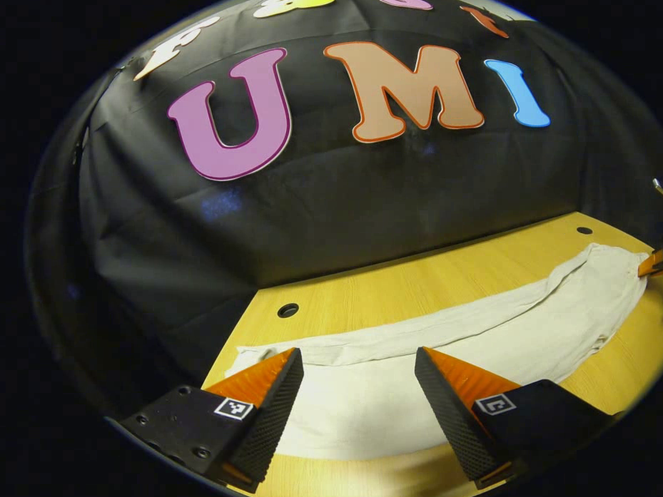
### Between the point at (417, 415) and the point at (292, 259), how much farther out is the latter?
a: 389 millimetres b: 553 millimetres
a

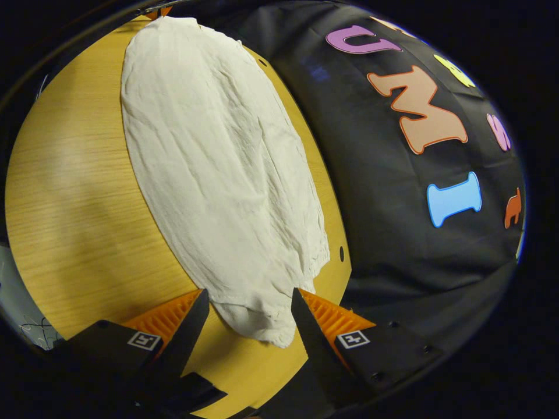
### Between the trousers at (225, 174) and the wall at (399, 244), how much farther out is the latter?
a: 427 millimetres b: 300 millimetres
a

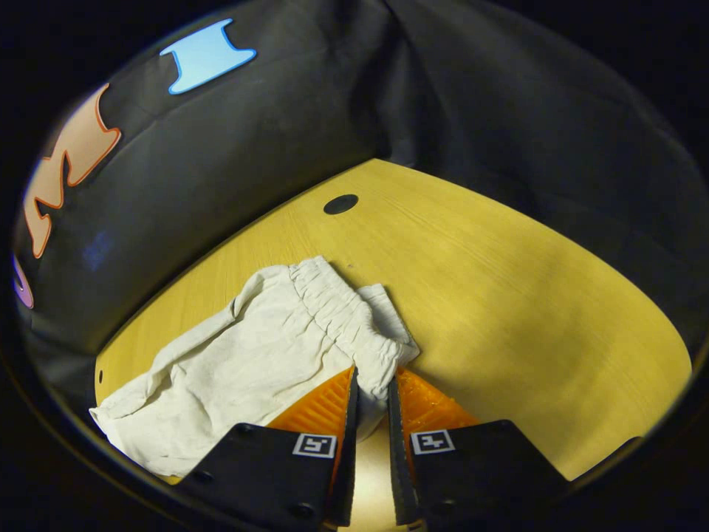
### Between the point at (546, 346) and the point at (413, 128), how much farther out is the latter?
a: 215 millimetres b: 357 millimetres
b

